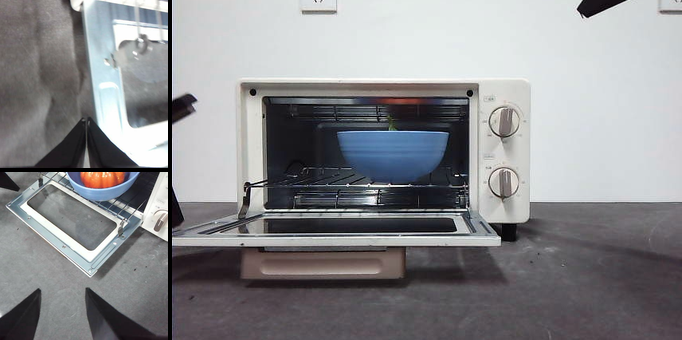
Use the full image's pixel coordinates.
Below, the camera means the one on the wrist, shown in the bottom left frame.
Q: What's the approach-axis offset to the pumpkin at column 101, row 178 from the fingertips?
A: 20.7 cm
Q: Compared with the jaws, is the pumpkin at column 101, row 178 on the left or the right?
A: Right
